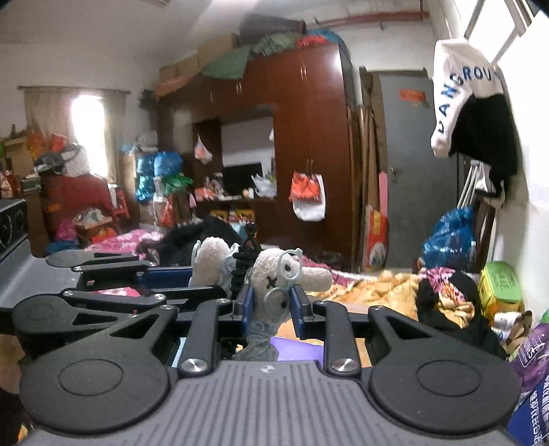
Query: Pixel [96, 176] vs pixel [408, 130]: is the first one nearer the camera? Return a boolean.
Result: False
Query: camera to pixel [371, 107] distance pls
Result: Around 2.40 m.
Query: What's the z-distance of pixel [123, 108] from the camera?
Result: Around 3.11 m.
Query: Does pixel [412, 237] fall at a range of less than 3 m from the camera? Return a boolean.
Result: True
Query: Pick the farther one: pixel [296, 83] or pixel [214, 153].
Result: Pixel [214, 153].
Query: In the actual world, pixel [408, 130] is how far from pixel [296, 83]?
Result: Around 1.21 m.
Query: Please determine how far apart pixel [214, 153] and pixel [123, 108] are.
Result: Around 1.70 m.
